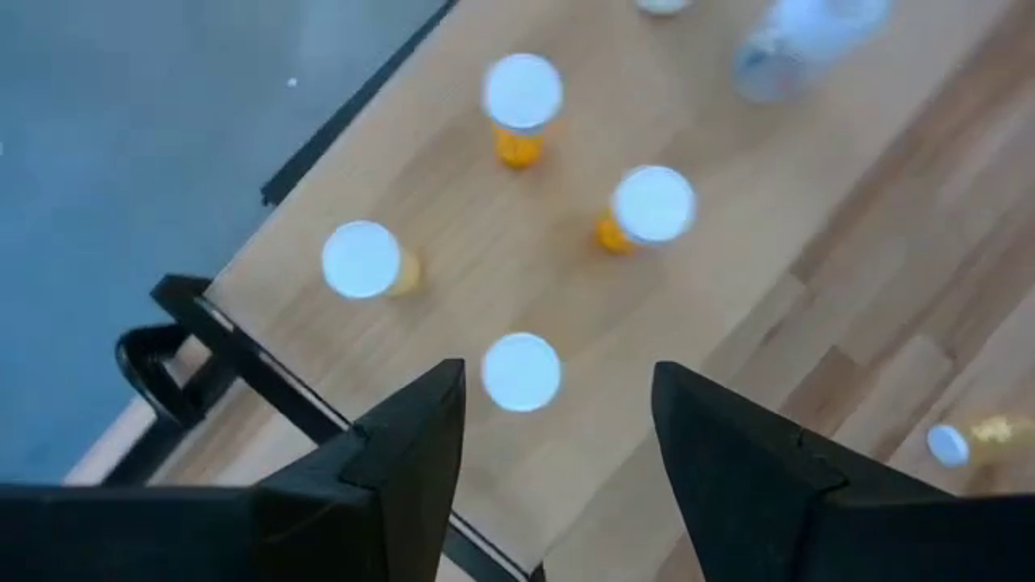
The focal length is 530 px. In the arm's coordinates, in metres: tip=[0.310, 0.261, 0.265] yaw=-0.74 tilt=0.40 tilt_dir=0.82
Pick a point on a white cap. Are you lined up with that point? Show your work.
White cap: at (519, 362)
Where the gripper would land: (551, 363)
Gap right in the picture ≈ -0.011 m
Gap up in the picture ≈ 0.001 m
Picture right, in the arm's axes = (cos(yaw), sin(yaw)) = (cos(-0.74), sin(-0.74)) = (0.738, -0.674)
Picture up, in the arm's axes = (-sin(yaw), cos(yaw)) = (0.674, 0.738)
Move = gap right · picture right + gap up · picture up = -0.011 · (0.738, -0.674) + 0.001 · (0.674, 0.738) = (-0.007, 0.008) m
New position = tip + move = (0.310, 0.261) + (-0.007, 0.008) = (0.303, 0.269) m
Length of the move = √((-0.007)² + 0.008²) = 0.011 m
Lined up (within 0.02 m)? 0.011 < 0.02, so yes
